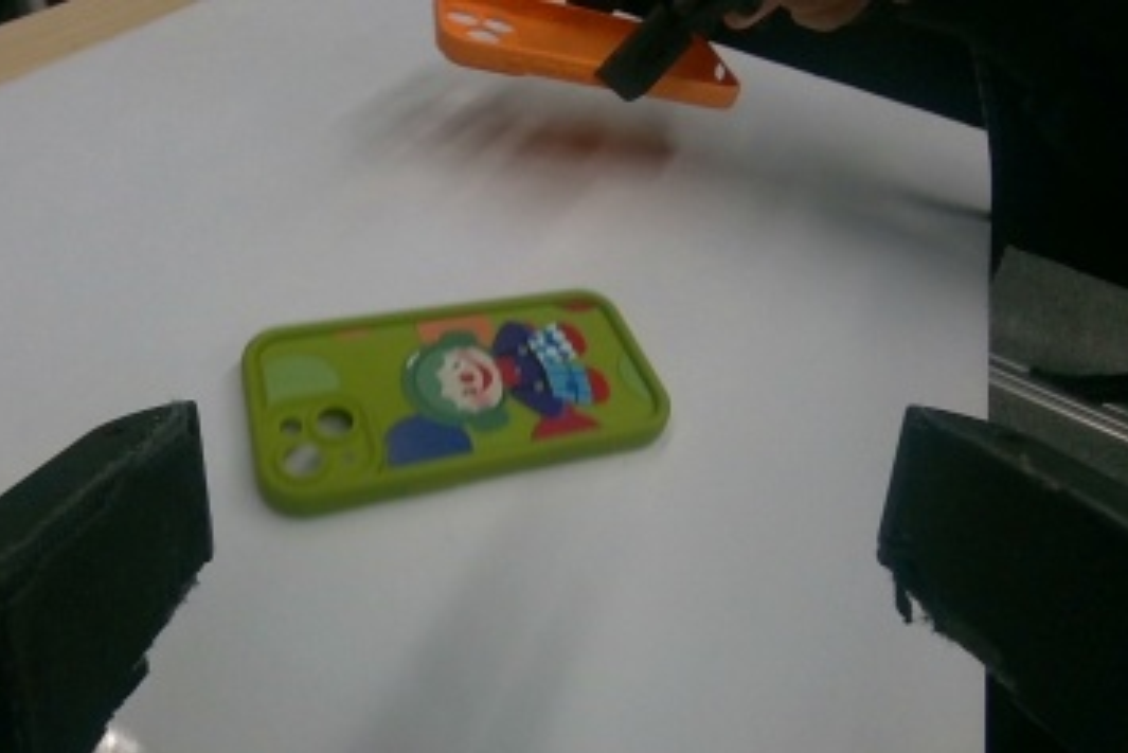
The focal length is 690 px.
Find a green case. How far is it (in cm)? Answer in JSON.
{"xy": [414, 401], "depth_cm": 24.6}
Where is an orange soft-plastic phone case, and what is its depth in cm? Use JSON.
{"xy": [541, 39], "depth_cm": 34.9}
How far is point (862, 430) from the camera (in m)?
0.282
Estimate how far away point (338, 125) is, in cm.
37.1
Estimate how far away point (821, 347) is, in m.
0.311
